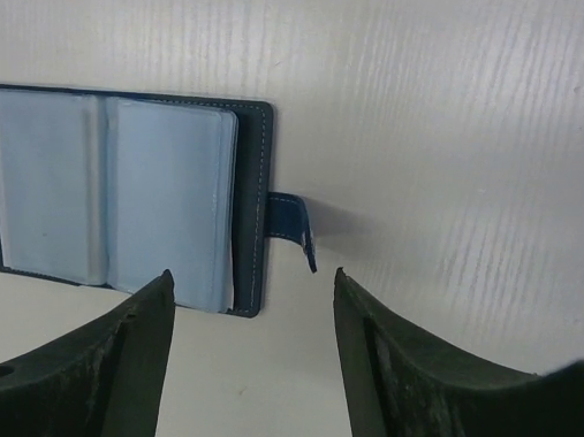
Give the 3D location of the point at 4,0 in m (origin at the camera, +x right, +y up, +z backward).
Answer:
(-0.143, 0.108, -0.218)

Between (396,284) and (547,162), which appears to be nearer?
(547,162)

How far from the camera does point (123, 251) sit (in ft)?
0.733

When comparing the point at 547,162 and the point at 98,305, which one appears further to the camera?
the point at 98,305

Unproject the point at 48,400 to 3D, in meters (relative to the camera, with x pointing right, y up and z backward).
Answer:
(-0.035, -0.027, -0.063)

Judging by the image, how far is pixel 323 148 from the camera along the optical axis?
0.202 meters

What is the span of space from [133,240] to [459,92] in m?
0.163

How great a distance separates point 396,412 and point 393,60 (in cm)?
15.1

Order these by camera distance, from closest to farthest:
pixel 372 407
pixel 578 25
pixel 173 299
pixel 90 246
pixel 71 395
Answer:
1. pixel 71 395
2. pixel 372 407
3. pixel 173 299
4. pixel 578 25
5. pixel 90 246

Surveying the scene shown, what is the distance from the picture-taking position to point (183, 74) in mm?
207

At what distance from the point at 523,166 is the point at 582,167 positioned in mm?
22

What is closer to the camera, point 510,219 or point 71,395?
point 71,395

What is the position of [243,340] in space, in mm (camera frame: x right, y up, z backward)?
(-25, -63, -232)

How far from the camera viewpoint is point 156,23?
0.205 metres

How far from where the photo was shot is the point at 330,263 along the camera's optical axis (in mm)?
213

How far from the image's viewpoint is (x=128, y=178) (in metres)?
0.213

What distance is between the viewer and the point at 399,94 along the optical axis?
19.1 cm

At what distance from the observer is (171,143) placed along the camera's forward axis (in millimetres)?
203

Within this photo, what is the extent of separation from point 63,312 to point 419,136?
0.213m

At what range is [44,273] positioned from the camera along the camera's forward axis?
239 mm

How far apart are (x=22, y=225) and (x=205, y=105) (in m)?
0.123

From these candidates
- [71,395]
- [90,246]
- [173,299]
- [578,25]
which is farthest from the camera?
[90,246]
